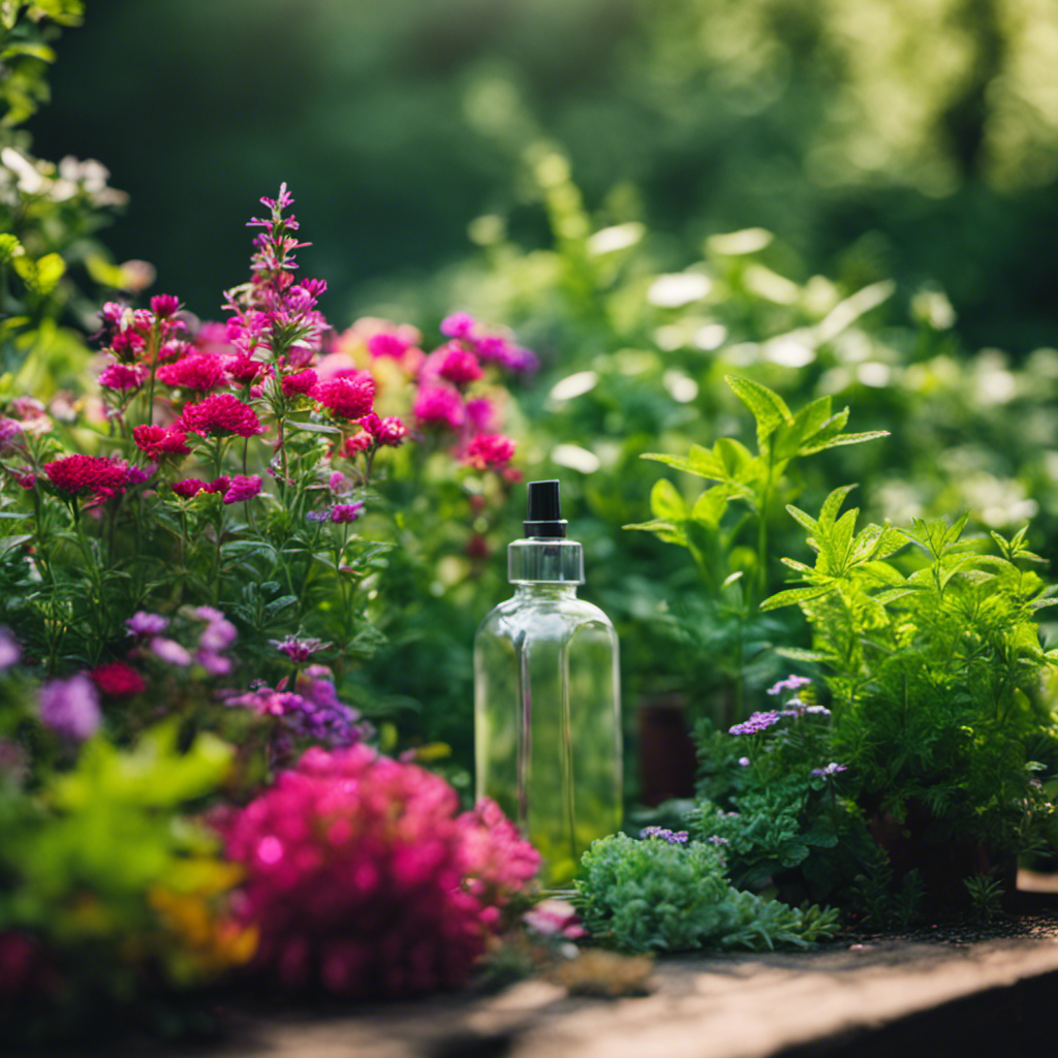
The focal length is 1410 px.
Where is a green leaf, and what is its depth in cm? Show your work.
Location: (796, 596)
Opposite edges: (760, 605), (835, 587)
Size in pixels = √((835 - 760)² + (605 - 587)²) = 77 px
Physical size ≈ 3.2 cm
Depth = focal length · physical size / size in pixels = 1410 · 3.2 / 77 = 58.6 cm
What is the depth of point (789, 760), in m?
0.62
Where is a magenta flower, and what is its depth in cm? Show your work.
Location: (370, 875)
Opposite edges: (226, 845), (503, 900)
Size in pixels = √((503 - 226)² + (900 - 845)²) = 282 px
Physical size ≈ 9.7 cm
Depth = focal length · physical size / size in pixels = 1410 · 9.7 / 282 = 48.5 cm
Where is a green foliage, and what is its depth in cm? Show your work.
Location: (682, 901)
Opposite edges: (577, 880), (833, 933)
Size in pixels = √((833 - 577)² + (933 - 880)²) = 261 px
Physical size ≈ 10.5 cm
Depth = focal length · physical size / size in pixels = 1410 · 10.5 / 261 = 56.7 cm
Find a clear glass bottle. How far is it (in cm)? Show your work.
Location: (550, 697)
Opposite edges: (537, 481), (560, 884)
Size in pixels = √((560 - 537)² + (884 - 481)²) = 404 px
Physical size ≈ 18.1 cm
Depth = focal length · physical size / size in pixels = 1410 · 18.1 / 404 = 63.2 cm
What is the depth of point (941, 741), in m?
0.59
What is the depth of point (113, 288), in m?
0.78
